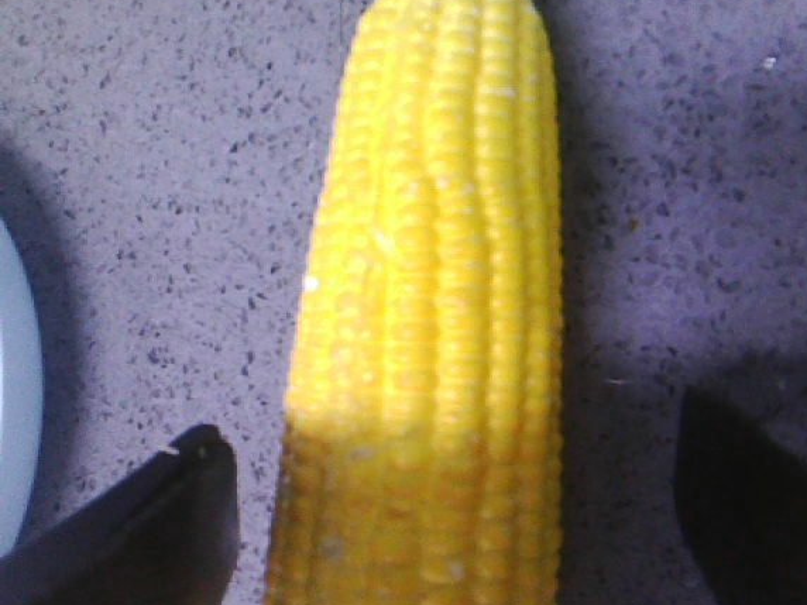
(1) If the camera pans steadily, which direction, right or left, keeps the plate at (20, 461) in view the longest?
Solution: left
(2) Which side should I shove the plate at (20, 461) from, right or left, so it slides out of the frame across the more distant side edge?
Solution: left
